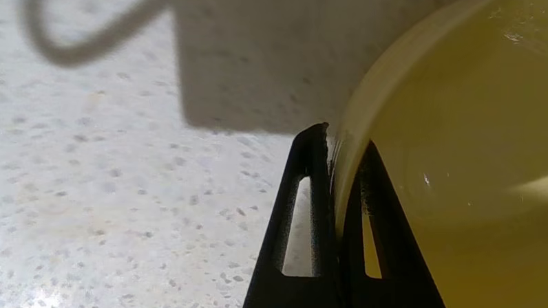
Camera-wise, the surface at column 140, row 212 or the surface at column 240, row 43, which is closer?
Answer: The surface at column 240, row 43
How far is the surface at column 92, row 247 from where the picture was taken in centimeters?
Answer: 18.0 centimeters
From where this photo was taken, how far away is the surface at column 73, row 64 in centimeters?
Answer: 14.1 centimeters
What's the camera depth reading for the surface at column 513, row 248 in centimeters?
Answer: 14.9 centimeters
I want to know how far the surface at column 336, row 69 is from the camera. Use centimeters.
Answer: 13.6 centimeters
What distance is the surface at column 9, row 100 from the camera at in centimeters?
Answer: 14.8 centimeters
